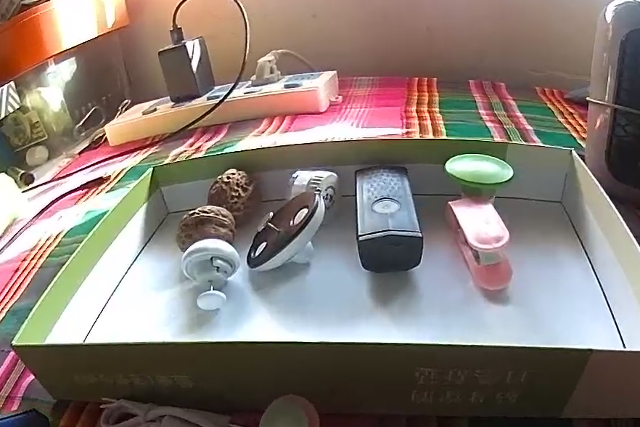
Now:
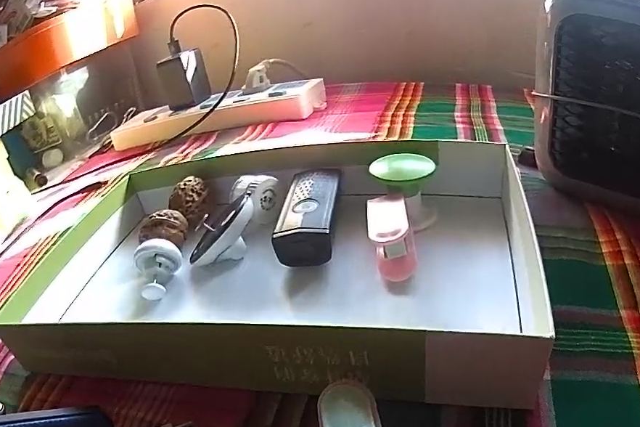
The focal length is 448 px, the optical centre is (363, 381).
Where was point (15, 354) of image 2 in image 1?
[38, 376]
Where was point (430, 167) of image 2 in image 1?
[509, 170]
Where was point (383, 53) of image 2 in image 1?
[389, 47]
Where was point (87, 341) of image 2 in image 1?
[159, 363]
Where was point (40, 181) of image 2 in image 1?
[27, 180]
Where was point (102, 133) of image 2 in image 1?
[91, 129]
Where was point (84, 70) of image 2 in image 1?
[72, 61]
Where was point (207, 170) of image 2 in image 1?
[247, 163]
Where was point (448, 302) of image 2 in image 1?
[549, 312]
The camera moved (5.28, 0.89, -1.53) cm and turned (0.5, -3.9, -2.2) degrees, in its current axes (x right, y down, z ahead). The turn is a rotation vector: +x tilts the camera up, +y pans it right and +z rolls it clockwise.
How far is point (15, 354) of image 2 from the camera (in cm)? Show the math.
In image 1: (38, 376)
Lens distortion: too large to triangulate
Depth by eye ~ 17.1 cm
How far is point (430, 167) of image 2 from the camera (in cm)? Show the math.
In image 1: (509, 170)
Lens distortion: too large to triangulate
Depth by eye ~ 19.8 cm
